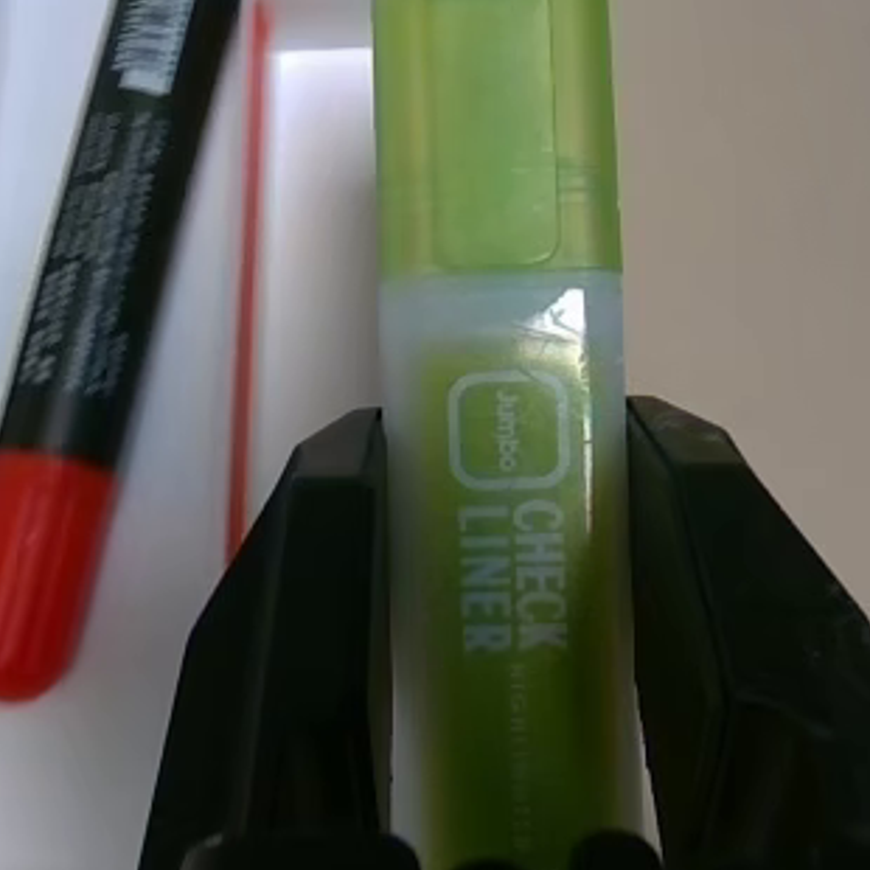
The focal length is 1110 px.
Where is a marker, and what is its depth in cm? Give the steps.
Position in the image: (99, 413)
Opposite edges: (41, 274), (158, 303)
Span in the image = sqrt((158 - 41)^2 + (303 - 274)^2) = 121 px
Physical span: about 1.6 cm
Depth = focal length * physical span / span in the image = 1110 * 1.6 / 121 = 14.7 cm
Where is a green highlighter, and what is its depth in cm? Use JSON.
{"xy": [495, 206], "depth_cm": 11.1}
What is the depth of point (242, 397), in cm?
15.8
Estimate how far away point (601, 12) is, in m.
0.115
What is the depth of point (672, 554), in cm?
9.5
